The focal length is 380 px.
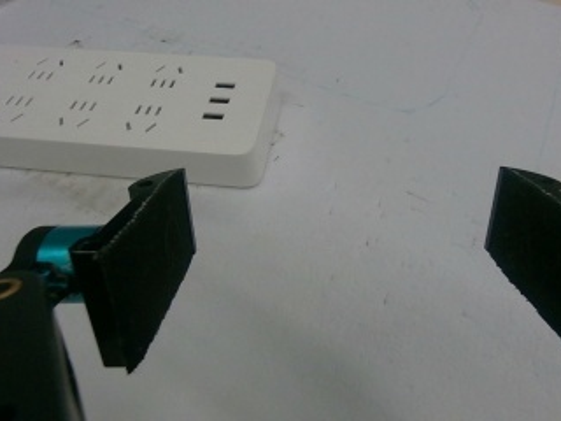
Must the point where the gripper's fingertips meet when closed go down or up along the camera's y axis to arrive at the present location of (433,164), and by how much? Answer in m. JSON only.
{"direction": "up", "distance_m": 0.035}

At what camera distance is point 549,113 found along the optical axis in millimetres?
248

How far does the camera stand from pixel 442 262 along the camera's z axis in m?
0.192

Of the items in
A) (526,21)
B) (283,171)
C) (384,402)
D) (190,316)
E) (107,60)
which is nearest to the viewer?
(384,402)

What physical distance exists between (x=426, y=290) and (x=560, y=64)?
230 millimetres

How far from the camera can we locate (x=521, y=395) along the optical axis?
0.154 m

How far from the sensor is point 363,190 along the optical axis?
223 mm

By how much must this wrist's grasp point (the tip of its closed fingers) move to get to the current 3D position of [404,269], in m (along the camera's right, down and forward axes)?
(0.046, 0.024, 0.081)

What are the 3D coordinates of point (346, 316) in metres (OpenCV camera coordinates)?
(0.032, 0.051, 0.181)

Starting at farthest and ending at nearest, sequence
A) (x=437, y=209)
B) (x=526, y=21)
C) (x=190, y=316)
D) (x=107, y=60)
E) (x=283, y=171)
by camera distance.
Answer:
(x=526, y=21)
(x=107, y=60)
(x=283, y=171)
(x=437, y=209)
(x=190, y=316)

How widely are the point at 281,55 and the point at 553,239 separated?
0.269 metres

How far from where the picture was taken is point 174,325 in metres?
0.187

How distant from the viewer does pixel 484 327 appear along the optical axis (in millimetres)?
172

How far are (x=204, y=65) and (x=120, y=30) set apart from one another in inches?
5.57

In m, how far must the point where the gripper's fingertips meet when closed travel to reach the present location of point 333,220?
0.103

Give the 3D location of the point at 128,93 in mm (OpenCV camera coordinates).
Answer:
(-93, -72, 243)

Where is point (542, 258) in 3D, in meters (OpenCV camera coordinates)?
(0.060, 0.011, 0.082)

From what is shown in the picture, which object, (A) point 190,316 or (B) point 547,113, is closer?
(A) point 190,316

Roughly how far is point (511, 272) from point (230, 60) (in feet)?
0.720

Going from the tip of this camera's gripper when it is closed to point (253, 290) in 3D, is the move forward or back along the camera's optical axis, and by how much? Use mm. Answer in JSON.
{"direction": "forward", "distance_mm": 82}

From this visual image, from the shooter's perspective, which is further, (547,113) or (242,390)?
(547,113)

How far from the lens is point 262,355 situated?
0.175 m

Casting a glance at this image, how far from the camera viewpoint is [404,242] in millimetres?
201

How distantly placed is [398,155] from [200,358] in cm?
16.3

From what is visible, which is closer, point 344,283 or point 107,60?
point 344,283

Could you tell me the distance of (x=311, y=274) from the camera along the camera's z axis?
0.195 meters

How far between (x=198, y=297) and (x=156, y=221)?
0.112m
